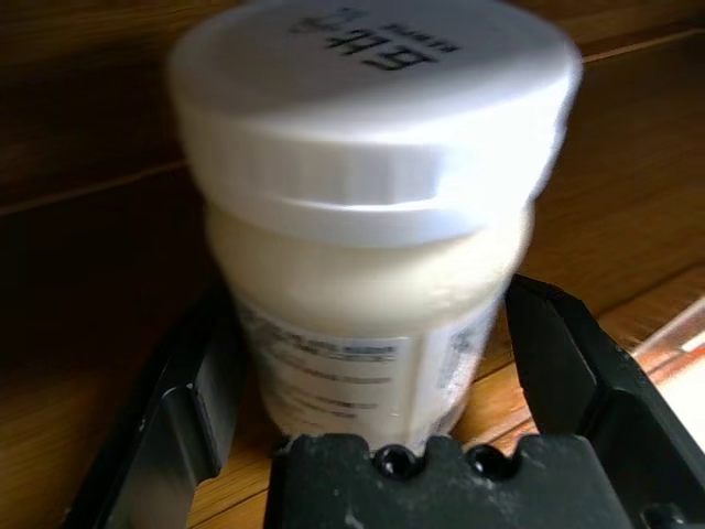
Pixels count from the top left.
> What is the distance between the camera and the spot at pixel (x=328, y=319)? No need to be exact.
Depth: 6 centimetres.
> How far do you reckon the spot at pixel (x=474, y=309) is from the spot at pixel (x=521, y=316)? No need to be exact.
It's about 3 centimetres.
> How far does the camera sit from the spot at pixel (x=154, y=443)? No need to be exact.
The depth is 6 centimetres.
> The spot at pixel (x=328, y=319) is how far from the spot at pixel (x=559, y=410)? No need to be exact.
Best guess: 5 centimetres.
